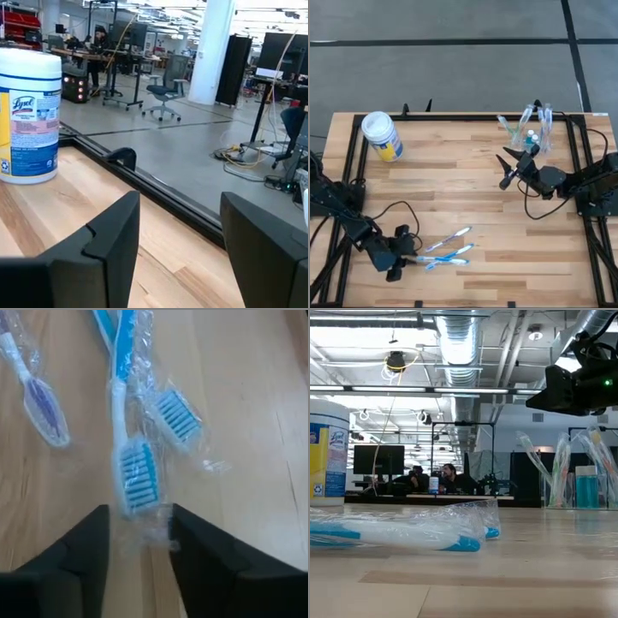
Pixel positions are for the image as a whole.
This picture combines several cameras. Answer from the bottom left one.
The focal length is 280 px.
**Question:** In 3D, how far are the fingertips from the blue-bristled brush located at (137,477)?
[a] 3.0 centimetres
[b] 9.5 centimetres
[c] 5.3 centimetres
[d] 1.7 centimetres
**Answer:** d

